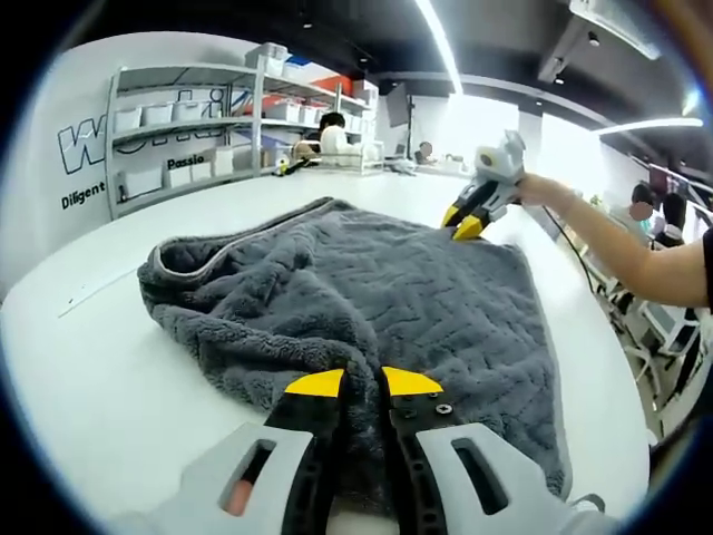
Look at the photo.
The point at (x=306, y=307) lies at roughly 6 inches from the camera.
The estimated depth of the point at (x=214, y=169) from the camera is 76 inches.
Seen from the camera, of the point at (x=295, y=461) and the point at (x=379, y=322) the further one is the point at (x=379, y=322).
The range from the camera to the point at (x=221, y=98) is 76 inches.
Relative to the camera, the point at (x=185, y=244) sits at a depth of 7 inches.
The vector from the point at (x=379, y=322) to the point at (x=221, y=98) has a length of 126 inches.
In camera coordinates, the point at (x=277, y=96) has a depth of 103 inches.
